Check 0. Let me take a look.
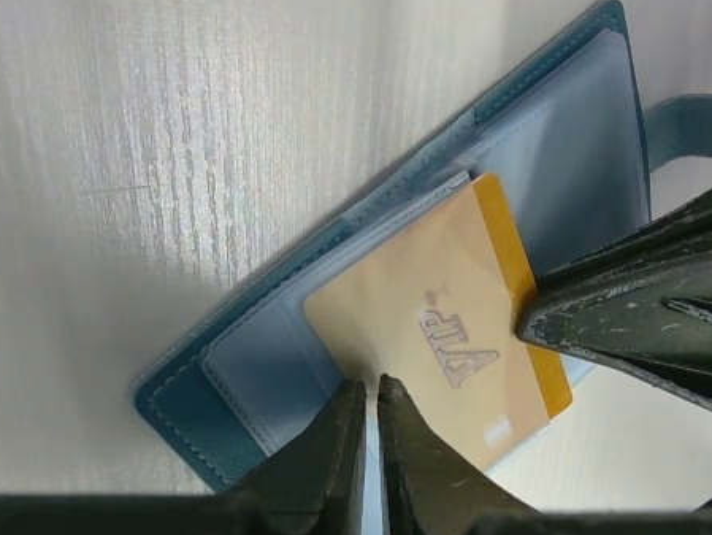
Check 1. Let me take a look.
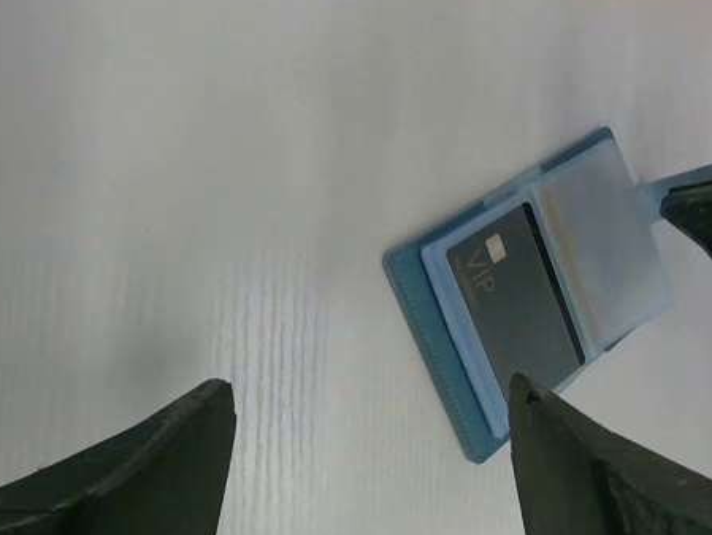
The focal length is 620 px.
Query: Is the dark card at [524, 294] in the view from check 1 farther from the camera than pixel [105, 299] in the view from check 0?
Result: Yep
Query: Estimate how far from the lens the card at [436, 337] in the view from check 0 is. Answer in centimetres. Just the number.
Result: 15.3
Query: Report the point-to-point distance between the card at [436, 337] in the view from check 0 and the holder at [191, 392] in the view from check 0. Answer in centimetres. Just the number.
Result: 6.1
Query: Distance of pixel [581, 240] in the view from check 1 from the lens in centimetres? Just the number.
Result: 30.6
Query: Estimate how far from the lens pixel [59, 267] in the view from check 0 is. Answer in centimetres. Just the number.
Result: 10.6
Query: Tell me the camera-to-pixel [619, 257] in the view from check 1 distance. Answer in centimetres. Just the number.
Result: 32.4
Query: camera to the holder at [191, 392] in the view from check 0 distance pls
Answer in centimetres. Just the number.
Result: 12.6
